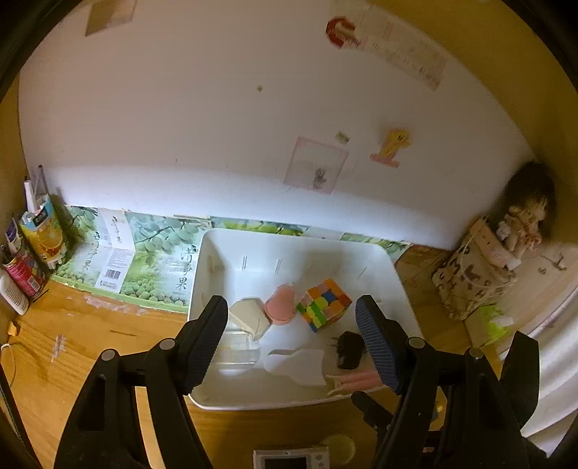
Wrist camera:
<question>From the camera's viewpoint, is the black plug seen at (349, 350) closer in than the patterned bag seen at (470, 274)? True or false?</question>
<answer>True.</answer>
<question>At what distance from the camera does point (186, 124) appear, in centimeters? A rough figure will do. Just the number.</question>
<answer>22</answer>
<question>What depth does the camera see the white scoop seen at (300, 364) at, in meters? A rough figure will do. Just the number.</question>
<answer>0.27</answer>
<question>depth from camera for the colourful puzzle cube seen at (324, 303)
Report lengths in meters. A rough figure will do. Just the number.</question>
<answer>0.31</answer>
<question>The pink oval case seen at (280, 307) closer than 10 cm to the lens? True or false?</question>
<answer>False.</answer>
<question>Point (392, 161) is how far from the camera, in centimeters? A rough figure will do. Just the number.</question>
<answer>27</answer>
